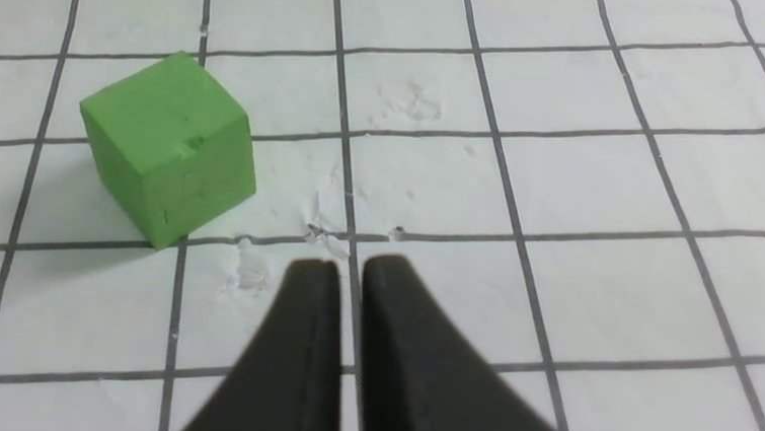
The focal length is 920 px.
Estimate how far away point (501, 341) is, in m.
0.239
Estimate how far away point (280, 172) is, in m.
0.280
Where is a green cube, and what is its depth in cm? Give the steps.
Pixel: (172, 145)
Edges: (129, 76), (217, 216)
Span in pixels = sqrt((217 - 129)**2 + (216 - 76)**2) = 165 px
Physical span ~ 4.7 cm
Depth = focal length * physical span / span in pixels = 920 * 4.7 / 165 = 26.2 cm
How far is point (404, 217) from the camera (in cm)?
26.7
